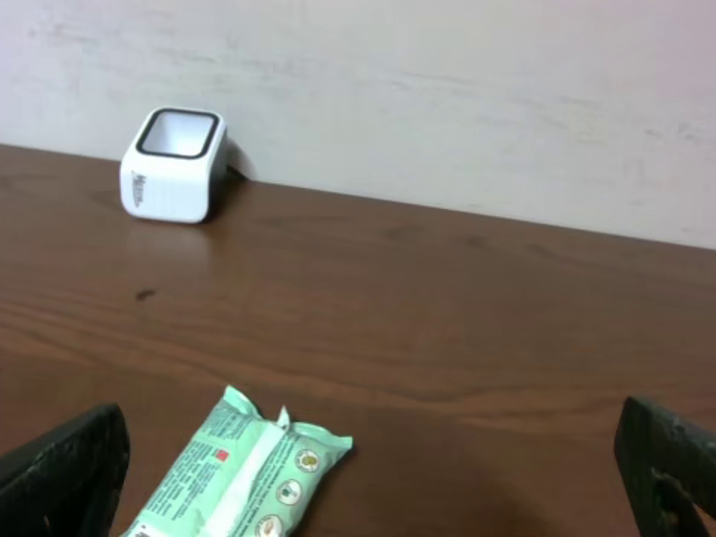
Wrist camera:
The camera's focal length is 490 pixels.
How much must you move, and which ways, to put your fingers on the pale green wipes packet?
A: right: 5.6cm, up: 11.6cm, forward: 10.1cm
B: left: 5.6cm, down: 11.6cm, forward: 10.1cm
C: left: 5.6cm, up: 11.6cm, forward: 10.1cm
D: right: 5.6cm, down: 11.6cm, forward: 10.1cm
B
